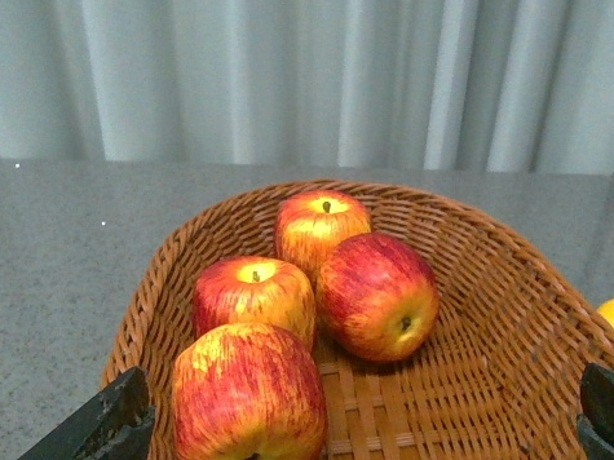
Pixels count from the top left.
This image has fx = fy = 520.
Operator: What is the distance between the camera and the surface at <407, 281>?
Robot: Looks like 27.9 cm.
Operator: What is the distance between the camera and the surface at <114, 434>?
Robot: Looks like 8.0 cm.
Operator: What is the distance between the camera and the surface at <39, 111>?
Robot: Looks like 66.6 cm.
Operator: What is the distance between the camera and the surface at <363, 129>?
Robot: Looks like 65.7 cm.
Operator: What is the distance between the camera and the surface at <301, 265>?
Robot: Looks like 32.9 cm.
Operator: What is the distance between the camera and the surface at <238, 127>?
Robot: Looks like 64.8 cm.
